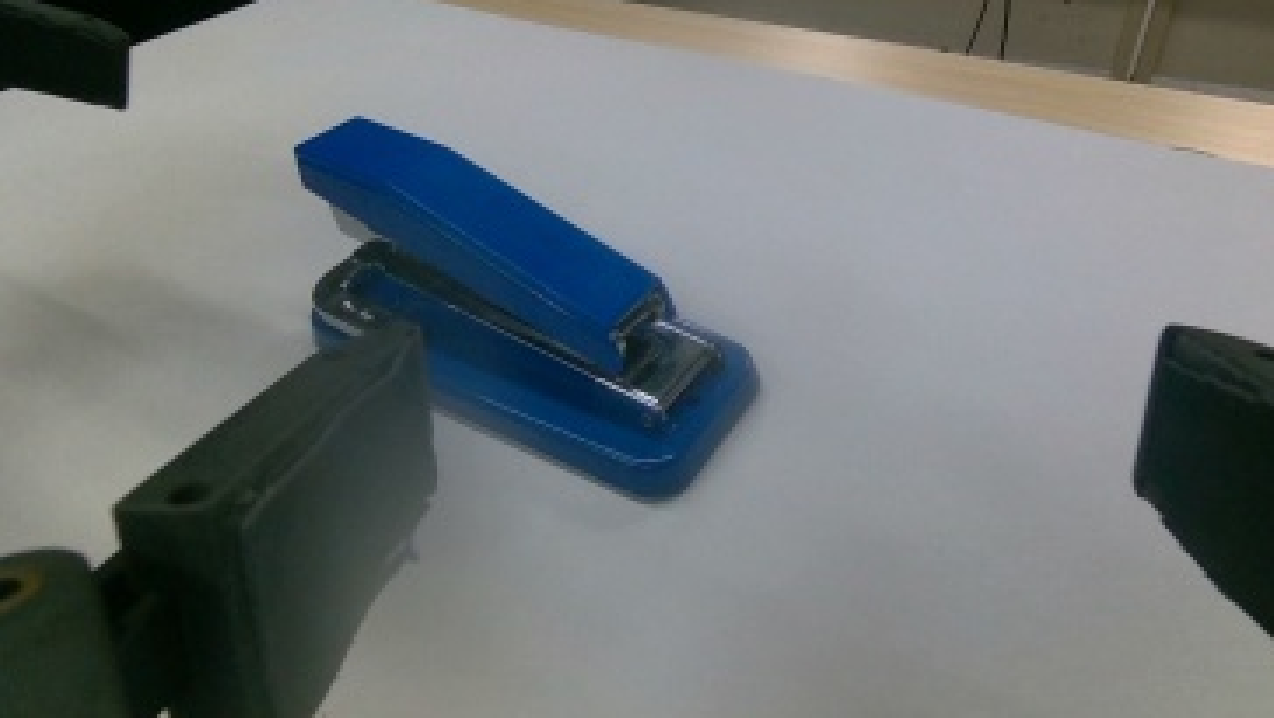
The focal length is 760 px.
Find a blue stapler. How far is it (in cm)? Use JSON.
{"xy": [572, 366], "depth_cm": 18.7}
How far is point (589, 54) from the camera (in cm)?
38.9
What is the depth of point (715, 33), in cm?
45.9
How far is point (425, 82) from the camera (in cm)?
37.7
